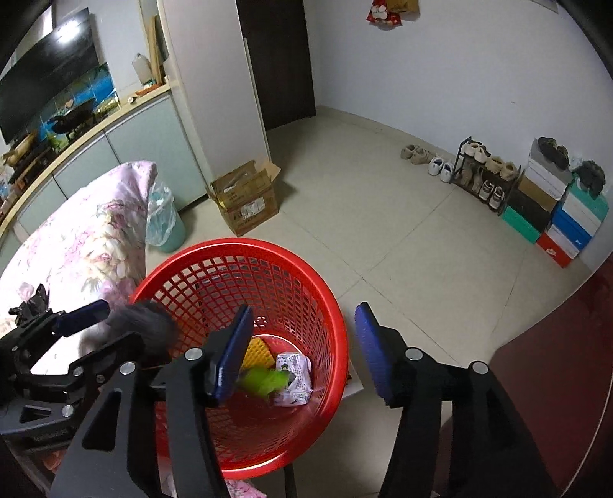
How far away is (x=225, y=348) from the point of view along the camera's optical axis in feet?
0.27

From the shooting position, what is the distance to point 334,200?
123.7 cm

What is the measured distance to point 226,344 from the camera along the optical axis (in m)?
0.08

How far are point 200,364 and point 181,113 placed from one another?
3.905ft

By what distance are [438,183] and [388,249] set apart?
0.68 meters

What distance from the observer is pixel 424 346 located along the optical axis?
2.349ft

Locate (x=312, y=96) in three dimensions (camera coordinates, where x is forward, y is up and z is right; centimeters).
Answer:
(197.3, 153.8, 8.2)

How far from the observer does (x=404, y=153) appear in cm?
142.6

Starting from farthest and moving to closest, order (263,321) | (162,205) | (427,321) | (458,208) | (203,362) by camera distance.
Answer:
(458,208)
(162,205)
(427,321)
(263,321)
(203,362)

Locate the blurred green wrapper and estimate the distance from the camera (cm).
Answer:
(264, 379), 25.2 cm

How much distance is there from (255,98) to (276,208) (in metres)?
0.57

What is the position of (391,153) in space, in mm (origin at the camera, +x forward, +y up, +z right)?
(1514, 710, 628)

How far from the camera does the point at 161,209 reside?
0.94 meters

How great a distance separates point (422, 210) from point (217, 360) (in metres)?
1.27

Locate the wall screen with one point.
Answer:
(50, 73)

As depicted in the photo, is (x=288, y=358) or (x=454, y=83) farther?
(x=454, y=83)

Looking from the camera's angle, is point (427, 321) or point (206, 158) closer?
point (427, 321)

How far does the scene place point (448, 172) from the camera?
48.34 inches

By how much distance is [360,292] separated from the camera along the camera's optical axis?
88.4cm
